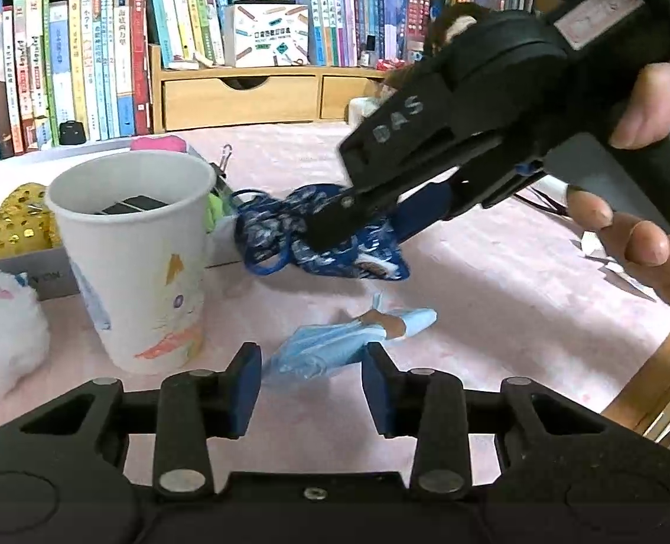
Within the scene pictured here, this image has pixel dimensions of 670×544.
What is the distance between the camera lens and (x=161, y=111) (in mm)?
545

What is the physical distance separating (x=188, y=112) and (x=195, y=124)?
0.021 metres

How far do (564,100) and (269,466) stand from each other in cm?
17.1

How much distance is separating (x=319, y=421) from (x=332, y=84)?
57.8 cm

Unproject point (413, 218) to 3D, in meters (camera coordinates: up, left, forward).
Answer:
(0.028, -0.042, 0.231)

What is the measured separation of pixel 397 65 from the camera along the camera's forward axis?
0.682 metres

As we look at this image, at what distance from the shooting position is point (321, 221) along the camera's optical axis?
190 millimetres

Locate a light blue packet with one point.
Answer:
(341,341)

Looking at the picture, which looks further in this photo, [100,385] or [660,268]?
[660,268]

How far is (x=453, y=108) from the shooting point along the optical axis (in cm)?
12.2

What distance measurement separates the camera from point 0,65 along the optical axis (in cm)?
40.8

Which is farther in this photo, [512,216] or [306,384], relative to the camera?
[512,216]

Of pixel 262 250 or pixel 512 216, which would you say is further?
pixel 512 216

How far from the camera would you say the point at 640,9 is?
0.085 meters

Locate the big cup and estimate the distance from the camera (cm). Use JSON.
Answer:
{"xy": [137, 264], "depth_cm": 15.8}

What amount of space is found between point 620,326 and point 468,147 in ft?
0.659

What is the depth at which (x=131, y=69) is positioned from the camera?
20.47 inches

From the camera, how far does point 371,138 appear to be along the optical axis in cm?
14.4

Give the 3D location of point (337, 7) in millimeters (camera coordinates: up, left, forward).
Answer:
(413, -7, 603)
